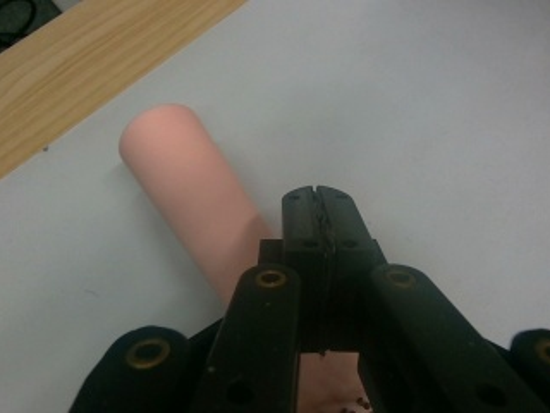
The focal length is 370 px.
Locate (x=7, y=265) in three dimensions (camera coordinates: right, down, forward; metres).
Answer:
(-0.100, 0.022, 0.138)

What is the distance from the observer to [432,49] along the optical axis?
15.5cm

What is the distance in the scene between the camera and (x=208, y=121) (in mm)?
153

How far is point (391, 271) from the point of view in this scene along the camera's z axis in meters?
0.073

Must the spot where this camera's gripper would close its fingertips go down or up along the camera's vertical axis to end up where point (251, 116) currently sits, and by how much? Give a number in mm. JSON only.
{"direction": "up", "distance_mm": 43}

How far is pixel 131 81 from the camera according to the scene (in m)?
0.191

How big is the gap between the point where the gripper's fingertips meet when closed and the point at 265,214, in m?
0.028

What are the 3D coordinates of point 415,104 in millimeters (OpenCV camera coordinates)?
(55, -40, 146)

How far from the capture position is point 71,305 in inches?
5.11

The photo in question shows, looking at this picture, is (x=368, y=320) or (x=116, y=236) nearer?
(x=368, y=320)

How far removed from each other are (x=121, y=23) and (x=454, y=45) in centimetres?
17.5

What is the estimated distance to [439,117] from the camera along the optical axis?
5.60 inches

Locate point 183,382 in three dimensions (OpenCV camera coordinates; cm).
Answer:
(-1.3, 2.5, 5.3)

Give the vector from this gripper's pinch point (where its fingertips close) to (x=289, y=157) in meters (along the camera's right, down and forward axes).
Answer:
(-0.006, -0.025, 0.030)

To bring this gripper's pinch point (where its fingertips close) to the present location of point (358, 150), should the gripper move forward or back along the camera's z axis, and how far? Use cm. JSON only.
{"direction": "forward", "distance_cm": 2.8}

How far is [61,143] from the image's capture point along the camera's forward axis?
0.519ft

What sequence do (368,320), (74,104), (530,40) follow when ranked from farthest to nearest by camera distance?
1. (74,104)
2. (530,40)
3. (368,320)

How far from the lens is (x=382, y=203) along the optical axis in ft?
0.432

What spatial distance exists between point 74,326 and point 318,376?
0.288 feet

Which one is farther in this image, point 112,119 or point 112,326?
point 112,119

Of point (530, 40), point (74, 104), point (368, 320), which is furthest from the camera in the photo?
point (74, 104)

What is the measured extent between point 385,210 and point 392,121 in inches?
1.48

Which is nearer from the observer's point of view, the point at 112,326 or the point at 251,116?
the point at 112,326

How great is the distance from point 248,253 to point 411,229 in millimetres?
60

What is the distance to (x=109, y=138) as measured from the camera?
156 mm

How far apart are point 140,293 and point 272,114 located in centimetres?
8.4

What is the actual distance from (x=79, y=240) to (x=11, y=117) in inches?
3.91
